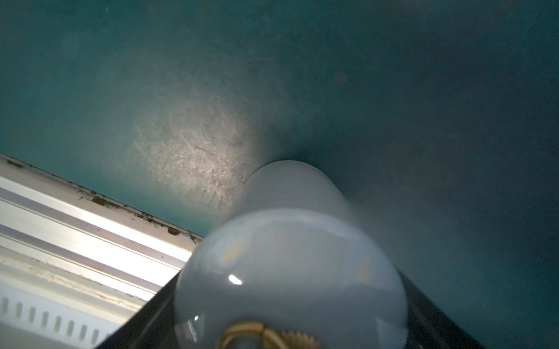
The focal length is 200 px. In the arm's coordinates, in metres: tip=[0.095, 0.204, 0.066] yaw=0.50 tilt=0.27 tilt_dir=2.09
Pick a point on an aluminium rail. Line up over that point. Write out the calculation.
Aluminium rail: pixel (75, 223)
Where the gripper would land: (280, 219)
Offset right in the image ≈ -0.159 m
Offset up in the image ≈ -0.003 m
Image right, in the arm's axes = (cos(yaw), sin(yaw)) = (cos(0.50), sin(0.50)) = (0.878, 0.479)
Image up, in the arm's axes = (-sin(yaw), cos(yaw)) = (-0.479, 0.878)
Move = offset right × image right + offset up × image up = -0.159 × (0.878, 0.479) + (-0.003) × (-0.479, 0.878) = (-0.138, -0.079) m
New position = tip + move = (0.095, 0.204) + (-0.138, -0.079) = (-0.043, 0.125) m
Distance to move = √((-0.138)² + (-0.079)²) = 0.159 m
Lined up before the move (within 0.02 m)? 0.159 ≥ 0.02, so no
